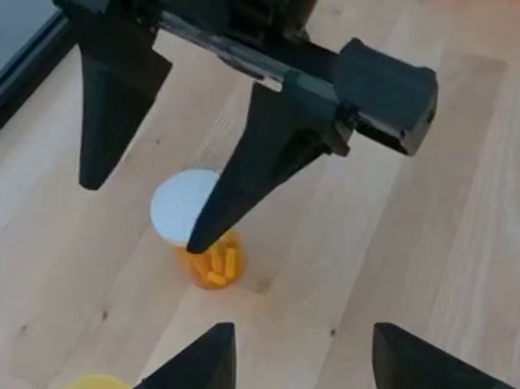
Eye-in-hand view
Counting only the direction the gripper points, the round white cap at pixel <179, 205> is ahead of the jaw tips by 13.8 centimetres.
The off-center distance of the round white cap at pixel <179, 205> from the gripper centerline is 5.3 centimetres left.
